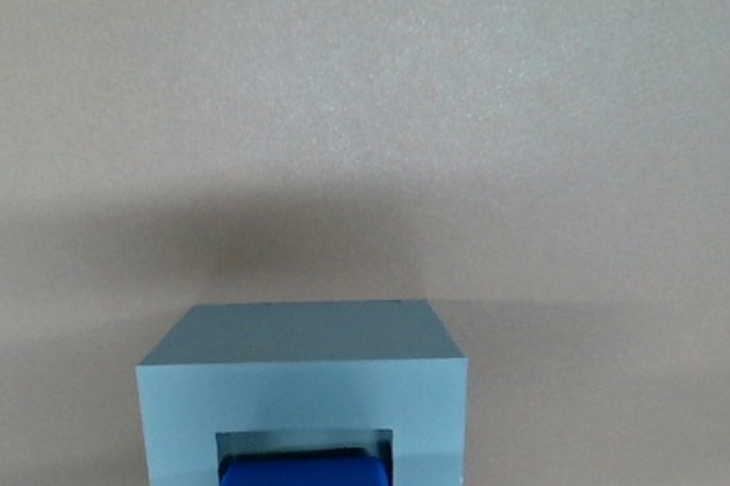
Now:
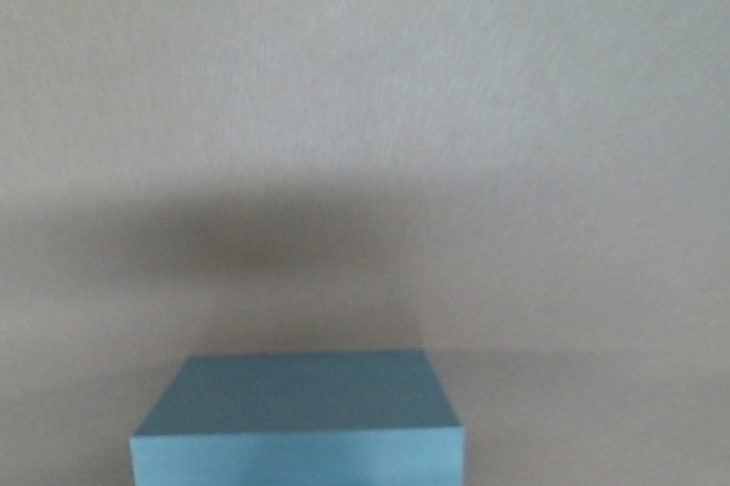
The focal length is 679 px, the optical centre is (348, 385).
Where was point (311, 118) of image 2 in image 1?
[315, 62]
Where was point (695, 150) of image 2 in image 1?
[699, 95]
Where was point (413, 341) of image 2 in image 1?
[416, 289]
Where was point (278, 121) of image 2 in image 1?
[282, 66]
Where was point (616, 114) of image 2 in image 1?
[620, 59]
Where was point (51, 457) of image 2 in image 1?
[56, 406]
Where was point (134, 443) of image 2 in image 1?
[140, 372]
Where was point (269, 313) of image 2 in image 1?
[273, 260]
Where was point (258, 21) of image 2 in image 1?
out of view
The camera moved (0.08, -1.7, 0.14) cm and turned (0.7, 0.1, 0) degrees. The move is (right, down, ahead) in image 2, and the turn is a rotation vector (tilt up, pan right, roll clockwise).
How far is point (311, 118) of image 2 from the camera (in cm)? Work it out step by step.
Same point in image 1: (315, 62)
Lens distortion: small
Without the rotation = (315, 62) rotated by (-0.7, -0.1, 0) degrees = (314, 72)
Parallax in y = 72 - 118 = -46 px
Pixels from centre = 72 - 385 = -313 px
Depth = (focal length * move down - pixels from centre * move ahead) / parallax = (679 * (-1.7) - (-313) * 0.14) / (-46) = (-1154.3 - (-43.82)) / (-46) = -1110.48 / (-46) = 24.1 cm
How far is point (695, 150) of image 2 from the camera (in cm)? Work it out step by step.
Same point in image 1: (699, 95)
Lens distortion: small
Without the rotation = (699, 95) rotated by (-0.7, -0.1, 0) degrees = (696, 105)
Parallax in y = 105 - 150 = -45 px
Pixels from centre = 105 - 385 = -280 px
Depth = (focal length * move down - pixels from centre * move ahead) / parallax = (679 * (-1.7) - (-280) * 0.14) / (-45) = (-1154.3 - (-39.2)) / (-45) = -1115.1 / (-45) = 24.8 cm
